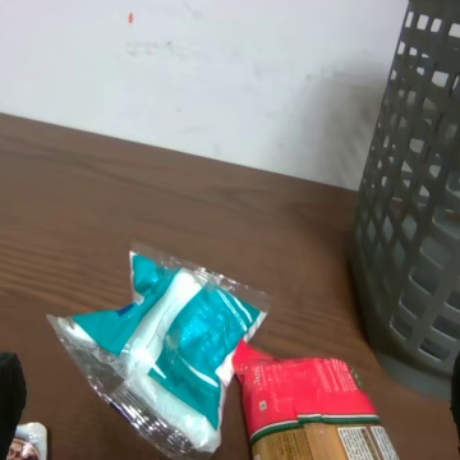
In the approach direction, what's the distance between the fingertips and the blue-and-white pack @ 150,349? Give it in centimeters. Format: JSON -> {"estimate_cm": 10.3}
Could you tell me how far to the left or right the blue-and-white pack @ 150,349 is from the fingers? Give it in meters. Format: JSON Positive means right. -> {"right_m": -0.038}
